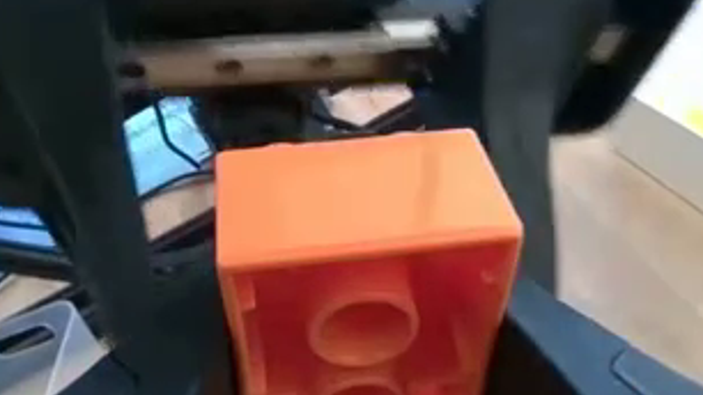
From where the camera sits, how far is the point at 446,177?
0.09m

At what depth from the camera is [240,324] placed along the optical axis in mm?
82

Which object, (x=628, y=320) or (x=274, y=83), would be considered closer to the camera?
(x=274, y=83)

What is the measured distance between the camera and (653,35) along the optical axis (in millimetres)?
174

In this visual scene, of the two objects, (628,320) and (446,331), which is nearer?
(446,331)

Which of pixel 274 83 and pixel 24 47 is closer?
pixel 24 47

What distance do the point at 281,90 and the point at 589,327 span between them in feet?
0.32

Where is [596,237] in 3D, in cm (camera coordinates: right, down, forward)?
(15.9, 2.6, 51.2)

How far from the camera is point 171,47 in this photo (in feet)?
0.50

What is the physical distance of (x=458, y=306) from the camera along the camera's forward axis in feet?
0.28

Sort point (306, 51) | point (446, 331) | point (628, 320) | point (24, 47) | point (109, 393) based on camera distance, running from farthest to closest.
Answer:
point (628, 320) > point (306, 51) > point (24, 47) > point (446, 331) > point (109, 393)

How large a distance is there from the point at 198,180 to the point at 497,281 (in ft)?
2.33

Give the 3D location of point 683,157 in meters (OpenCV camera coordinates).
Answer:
(0.200, -0.025, 0.475)

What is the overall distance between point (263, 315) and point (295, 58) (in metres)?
0.09

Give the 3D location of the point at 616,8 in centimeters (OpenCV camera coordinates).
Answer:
(5.9, -4.2, 17.1)

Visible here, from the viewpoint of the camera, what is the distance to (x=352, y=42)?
0.16 m

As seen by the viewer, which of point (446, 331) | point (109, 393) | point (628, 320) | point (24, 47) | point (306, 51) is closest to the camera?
point (109, 393)

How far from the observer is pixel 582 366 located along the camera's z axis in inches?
2.94

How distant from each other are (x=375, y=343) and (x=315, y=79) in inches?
3.32

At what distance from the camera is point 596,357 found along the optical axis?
0.08m

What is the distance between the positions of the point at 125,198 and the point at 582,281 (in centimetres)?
41.2

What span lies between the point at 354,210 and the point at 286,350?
0.02 metres

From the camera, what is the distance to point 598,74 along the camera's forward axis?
0.18 meters
